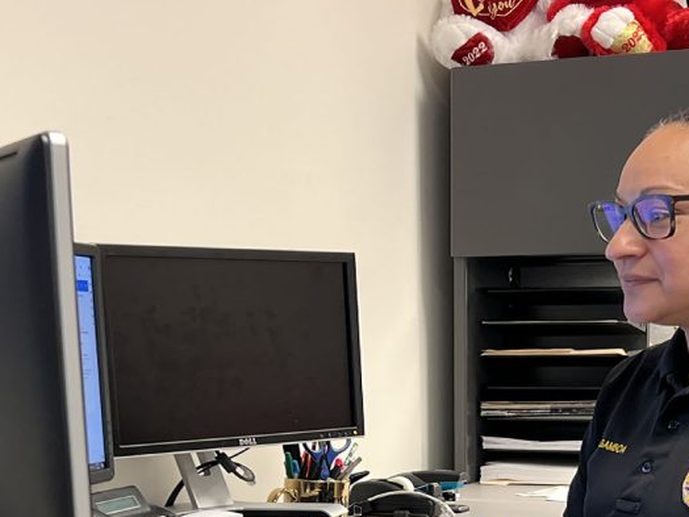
What's the z-distance of the second monitor @ (228, 349) from the camera?
2.85 m
